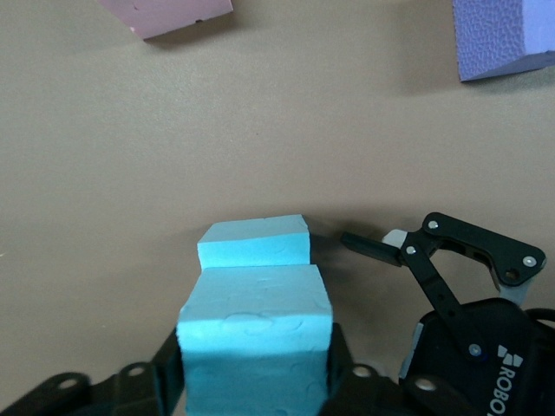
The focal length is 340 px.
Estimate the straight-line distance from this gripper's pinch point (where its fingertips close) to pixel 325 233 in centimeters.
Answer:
9.9

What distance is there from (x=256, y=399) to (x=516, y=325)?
0.113 m

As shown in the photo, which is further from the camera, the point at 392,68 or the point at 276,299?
the point at 392,68

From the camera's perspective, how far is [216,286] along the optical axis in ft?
0.506

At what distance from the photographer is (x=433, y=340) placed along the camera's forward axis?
15.1 cm

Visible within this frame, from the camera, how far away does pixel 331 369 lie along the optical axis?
12.8cm

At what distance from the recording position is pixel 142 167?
0.231 metres

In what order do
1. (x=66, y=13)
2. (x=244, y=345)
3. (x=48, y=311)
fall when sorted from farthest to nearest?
(x=48, y=311), (x=66, y=13), (x=244, y=345)

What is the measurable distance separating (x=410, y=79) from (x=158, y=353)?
0.219 metres

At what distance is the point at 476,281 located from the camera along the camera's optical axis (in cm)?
24.9

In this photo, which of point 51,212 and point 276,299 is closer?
point 276,299

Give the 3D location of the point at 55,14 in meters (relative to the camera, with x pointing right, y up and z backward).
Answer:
(-0.144, 0.127, -0.214)

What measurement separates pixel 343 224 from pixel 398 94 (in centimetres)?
9.6

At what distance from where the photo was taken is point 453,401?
0.317 feet

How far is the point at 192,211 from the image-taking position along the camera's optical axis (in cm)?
23.6

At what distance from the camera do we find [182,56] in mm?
219

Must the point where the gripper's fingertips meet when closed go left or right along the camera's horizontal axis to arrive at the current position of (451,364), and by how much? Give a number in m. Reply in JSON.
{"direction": "right", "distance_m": 0.085}

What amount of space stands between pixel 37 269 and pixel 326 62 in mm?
250

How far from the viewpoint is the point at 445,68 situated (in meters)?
0.224

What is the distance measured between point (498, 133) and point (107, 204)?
0.277 metres

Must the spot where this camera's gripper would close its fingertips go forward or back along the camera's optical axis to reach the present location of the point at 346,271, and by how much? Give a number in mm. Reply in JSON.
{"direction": "forward", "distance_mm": 81}

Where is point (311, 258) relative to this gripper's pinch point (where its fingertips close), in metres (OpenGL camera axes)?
(0.033, 0.028, -0.079)

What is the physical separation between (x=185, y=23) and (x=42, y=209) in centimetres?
16.0

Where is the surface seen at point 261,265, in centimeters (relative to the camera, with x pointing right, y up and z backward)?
(-1.0, -2.9, -17.9)

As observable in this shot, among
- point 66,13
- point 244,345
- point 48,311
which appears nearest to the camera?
point 244,345

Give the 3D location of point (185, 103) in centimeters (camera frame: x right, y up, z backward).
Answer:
(-6.4, 7.2, -22.4)

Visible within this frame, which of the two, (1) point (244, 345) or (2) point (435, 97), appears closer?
(1) point (244, 345)
